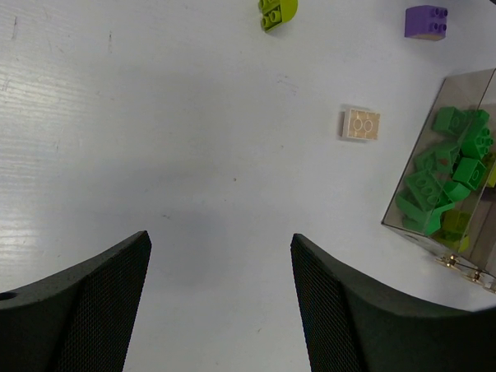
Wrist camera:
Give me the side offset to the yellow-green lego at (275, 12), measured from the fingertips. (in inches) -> Right: 1.7 inches.
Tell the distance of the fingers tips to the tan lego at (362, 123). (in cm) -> 27.4 centimetres.
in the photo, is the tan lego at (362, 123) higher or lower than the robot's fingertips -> Higher.
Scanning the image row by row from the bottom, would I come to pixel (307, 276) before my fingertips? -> Yes.
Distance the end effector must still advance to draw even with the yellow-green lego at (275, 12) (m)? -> 0.226 metres.
